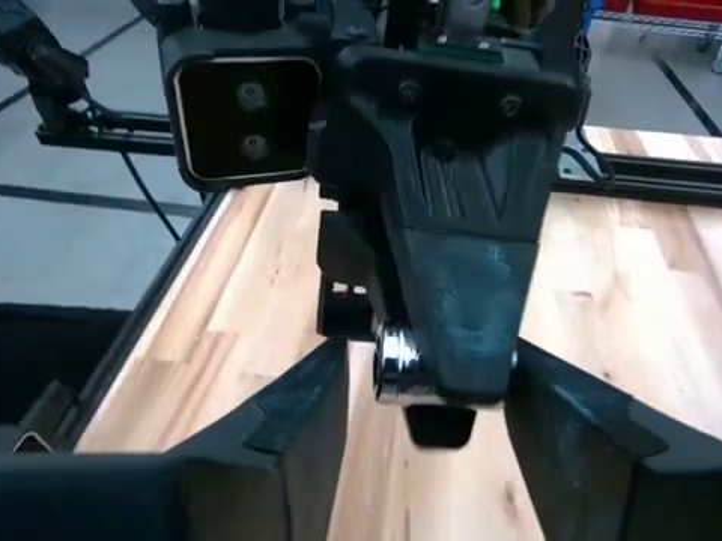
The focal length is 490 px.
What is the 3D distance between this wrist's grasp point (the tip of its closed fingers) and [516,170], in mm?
48

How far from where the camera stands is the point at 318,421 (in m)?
0.07

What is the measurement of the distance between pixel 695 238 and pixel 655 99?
269.0cm

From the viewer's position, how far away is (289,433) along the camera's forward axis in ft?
0.21

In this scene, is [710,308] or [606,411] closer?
[606,411]

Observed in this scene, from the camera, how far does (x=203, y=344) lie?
42.1cm

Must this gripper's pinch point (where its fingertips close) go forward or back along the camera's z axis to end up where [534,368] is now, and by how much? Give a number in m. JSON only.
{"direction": "back", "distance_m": 0.022}

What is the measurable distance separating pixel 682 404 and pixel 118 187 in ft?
6.84

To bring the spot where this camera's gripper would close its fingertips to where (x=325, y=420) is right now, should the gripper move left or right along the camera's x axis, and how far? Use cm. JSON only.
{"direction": "left", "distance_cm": 2.0}

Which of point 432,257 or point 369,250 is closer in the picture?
point 432,257

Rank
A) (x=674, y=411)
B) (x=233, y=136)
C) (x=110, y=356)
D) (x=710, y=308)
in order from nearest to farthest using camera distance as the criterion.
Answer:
(x=233, y=136)
(x=674, y=411)
(x=110, y=356)
(x=710, y=308)

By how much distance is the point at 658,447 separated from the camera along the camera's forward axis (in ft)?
0.20

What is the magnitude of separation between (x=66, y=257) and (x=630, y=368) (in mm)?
1773

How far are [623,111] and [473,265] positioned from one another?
2.96m

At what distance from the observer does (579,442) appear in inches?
2.73

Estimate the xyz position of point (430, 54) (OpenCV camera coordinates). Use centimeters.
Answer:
(1.6, -4.8, 10.8)

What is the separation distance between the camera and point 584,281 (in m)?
0.48

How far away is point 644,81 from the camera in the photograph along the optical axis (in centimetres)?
287.0

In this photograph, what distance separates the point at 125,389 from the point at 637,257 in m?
0.51

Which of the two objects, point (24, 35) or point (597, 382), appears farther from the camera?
point (24, 35)

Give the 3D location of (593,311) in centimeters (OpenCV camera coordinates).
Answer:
(22.0, 3.9, 45.3)

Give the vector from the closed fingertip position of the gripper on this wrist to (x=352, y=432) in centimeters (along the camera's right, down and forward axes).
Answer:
(-2.0, 10.2, 25.5)

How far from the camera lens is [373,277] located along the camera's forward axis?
12.6 centimetres

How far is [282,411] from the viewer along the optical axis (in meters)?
0.07

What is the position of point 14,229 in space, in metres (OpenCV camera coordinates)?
(-1.255, -0.150, 1.783)

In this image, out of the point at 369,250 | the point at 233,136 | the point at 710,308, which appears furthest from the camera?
the point at 710,308

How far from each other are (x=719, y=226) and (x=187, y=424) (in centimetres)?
60.2
